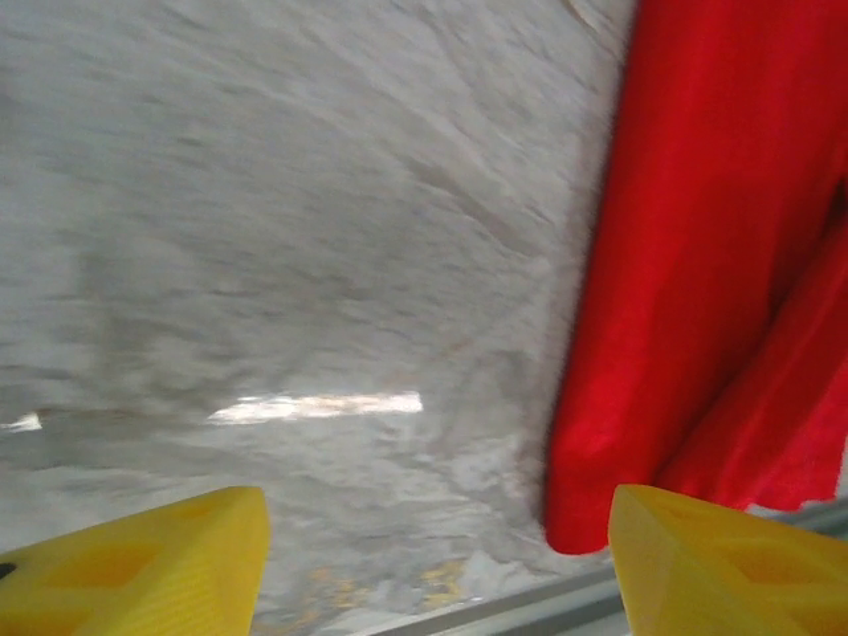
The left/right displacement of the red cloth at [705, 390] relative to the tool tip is 4 inches to the right.
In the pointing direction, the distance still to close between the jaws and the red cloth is 4 inches.
